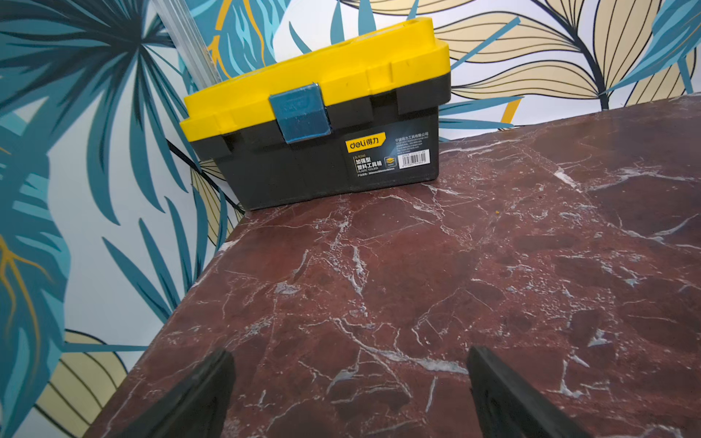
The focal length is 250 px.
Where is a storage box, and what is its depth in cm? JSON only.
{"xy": [322, 125], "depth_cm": 31.0}
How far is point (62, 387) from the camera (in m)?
0.241
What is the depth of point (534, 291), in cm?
19.9
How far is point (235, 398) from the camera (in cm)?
19.6
